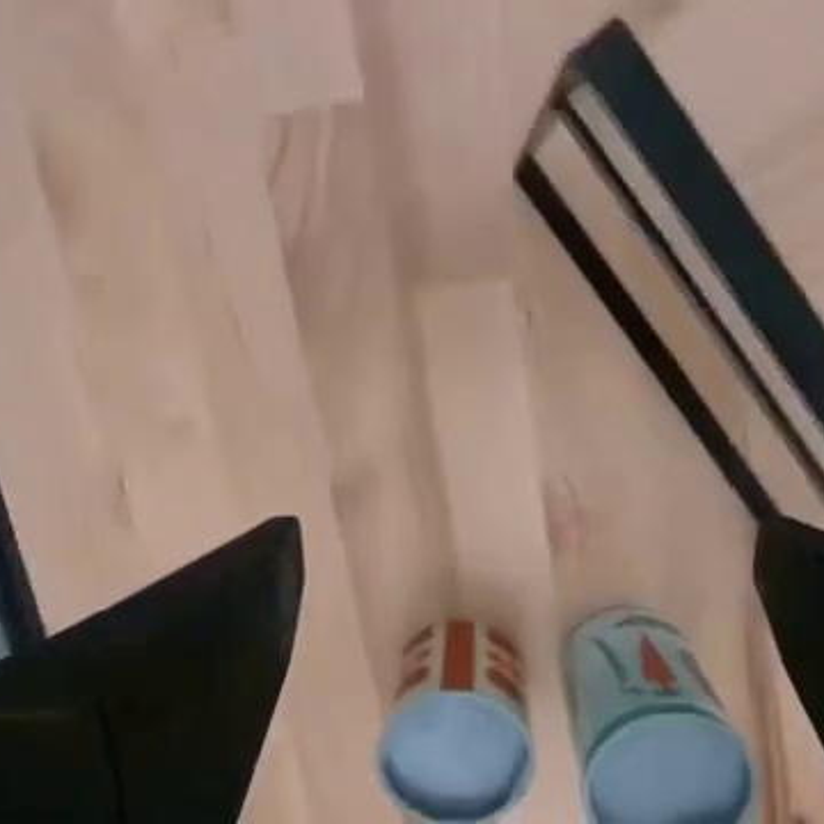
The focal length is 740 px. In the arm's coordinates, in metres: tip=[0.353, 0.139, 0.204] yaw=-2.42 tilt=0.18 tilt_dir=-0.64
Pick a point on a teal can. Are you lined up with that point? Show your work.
Teal can: at (662, 751)
Going straight down, the gripper lands at: (514, 366)
Error right in the image ≈ 0.055 m
Error up in the image ≈ -0.134 m
Image right, in the arm's axes = (cos(yaw), sin(yaw)) = (cos(-2.42), sin(-2.42)) = (-0.751, -0.661)
Image up, in the arm's axes = (-sin(yaw), cos(yaw)) = (0.661, -0.751)
Move = error right · image right + error up · image up = 0.055 · (-0.751, -0.661) + (-0.134) · (0.661, -0.751) = (-0.130, 0.064) m
New position = tip + move = (0.353, 0.139) + (-0.130, 0.064) = (0.223, 0.203) m
Length of the move = √((-0.130)² + 0.064²) = 0.145 m
Lined up (within 0.02 m)? 0.145 ≥ 0.02, so no
